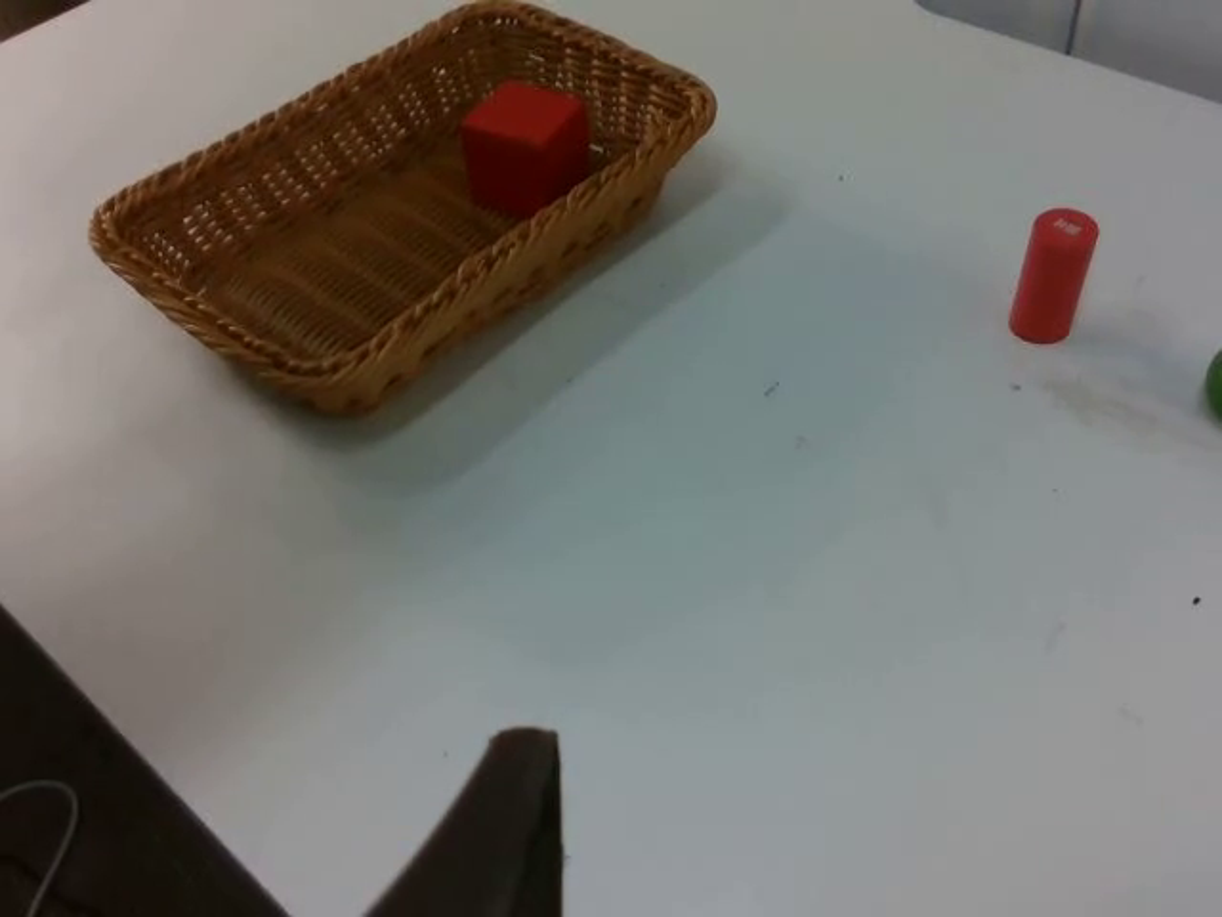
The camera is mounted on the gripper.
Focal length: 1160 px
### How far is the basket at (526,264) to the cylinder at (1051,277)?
10 inches

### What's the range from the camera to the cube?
24 inches

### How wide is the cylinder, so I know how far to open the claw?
1 inch

